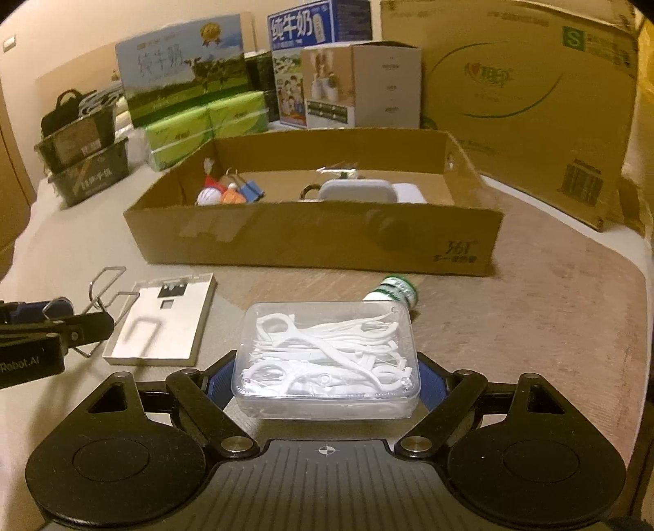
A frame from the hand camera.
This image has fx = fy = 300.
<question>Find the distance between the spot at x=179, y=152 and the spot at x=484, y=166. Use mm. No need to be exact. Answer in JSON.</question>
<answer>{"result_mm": 528}</answer>
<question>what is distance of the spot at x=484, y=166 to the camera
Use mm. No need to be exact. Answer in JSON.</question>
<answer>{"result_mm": 380}</answer>
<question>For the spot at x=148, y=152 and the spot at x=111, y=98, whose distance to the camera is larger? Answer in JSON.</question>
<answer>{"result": "spot at x=111, y=98"}</answer>
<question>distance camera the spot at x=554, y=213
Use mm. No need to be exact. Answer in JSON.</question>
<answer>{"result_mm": 308}</answer>
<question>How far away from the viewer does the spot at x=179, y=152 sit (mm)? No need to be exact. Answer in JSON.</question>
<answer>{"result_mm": 495}</answer>
